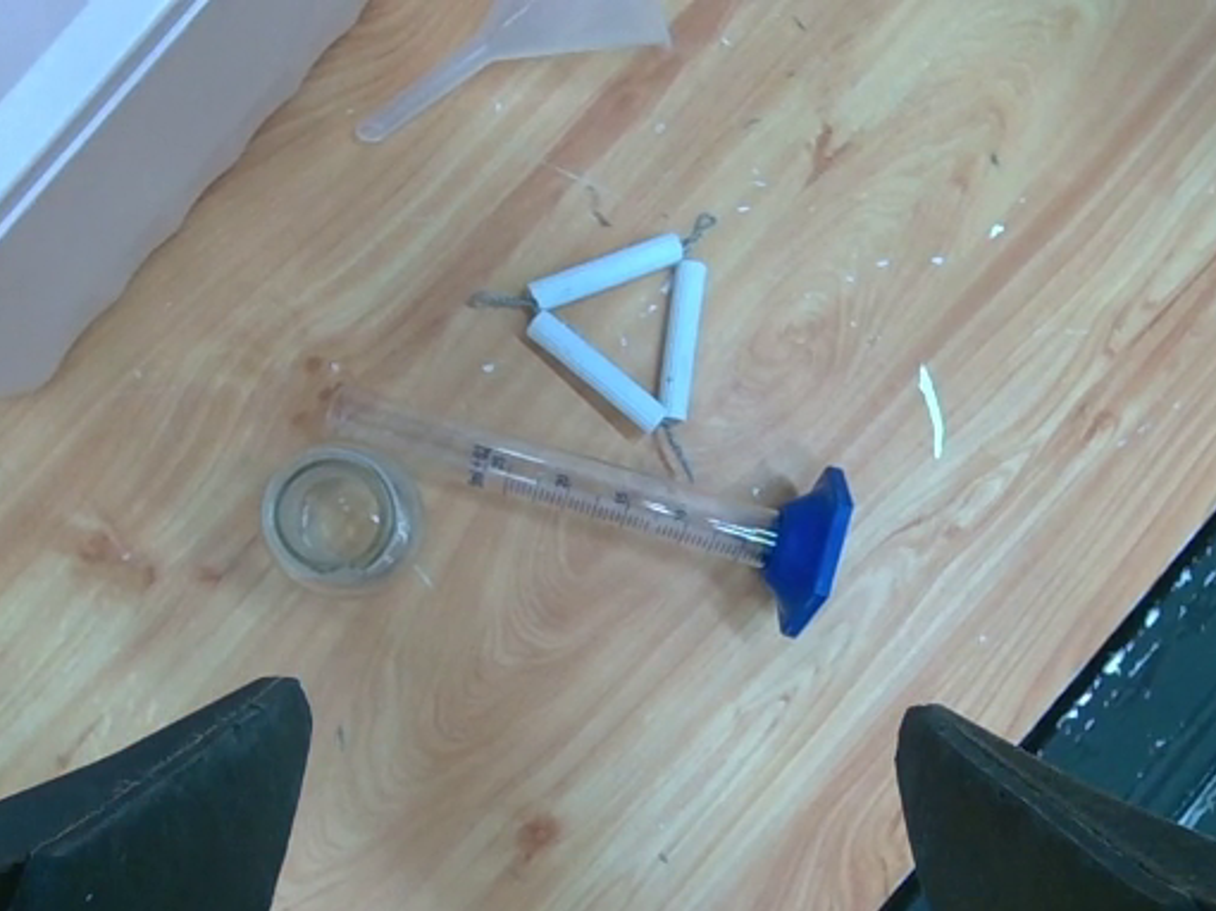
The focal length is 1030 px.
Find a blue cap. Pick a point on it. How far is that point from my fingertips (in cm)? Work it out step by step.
Where the fingertips would meet: at (597, 711), depth ≈ 14.9 cm
Blue cap: at (811, 525), depth ≈ 32.8 cm
Ahead = object depth − fingertip depth = 32.8 − 14.9 = 17.9 cm
Right of the fingertips ≈ 6.7 cm
Down from the fingertips ≈ -3.7 cm
Distance = √(ahead² + right² + down²) = √(17.9² + 6.7² + (-3.7)²) = 19.5 cm
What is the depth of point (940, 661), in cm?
37.9
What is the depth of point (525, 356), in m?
0.35
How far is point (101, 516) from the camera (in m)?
0.33
